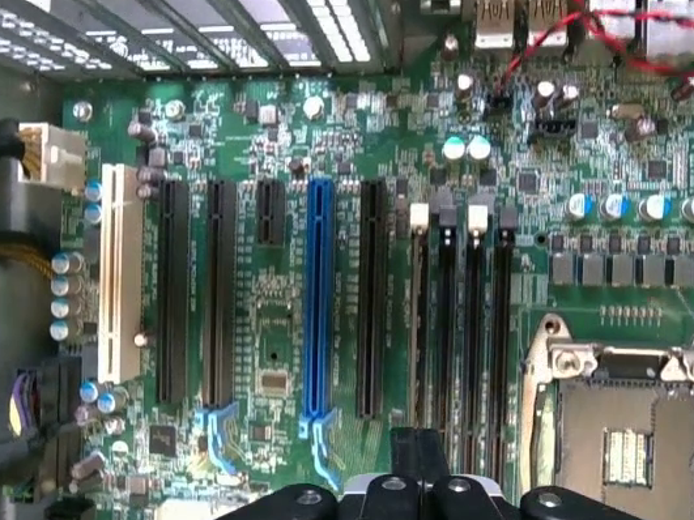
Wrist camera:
Let me check the distance from the mobo at pixel (x=348, y=139) to the CPU socket at pixel (x=629, y=433). Roughly is fine. -> 15 cm.
Tell me the distance from the viewpoint to the mobo at pixel (x=348, y=139). Roughly is fine. -> 20 cm.
Using depth, how far is point (x=107, y=149) from point (x=357, y=370)? Roughly is fine. -> 14 cm.
Find the real distance, not the image one, between point (x=468, y=403) and point (x=52, y=29). Roughly is fine. -> 19 cm.
Could you work out the distance between point (x=412, y=230) and point (x=298, y=306)? Roughly is fine. -> 6 cm.
Camera distance of the CPU socket at pixel (x=629, y=433)? Roughly is fine. -> 18 cm.
Depth of point (x=357, y=370) from the viewer? Roughly is fine. -> 20 cm.
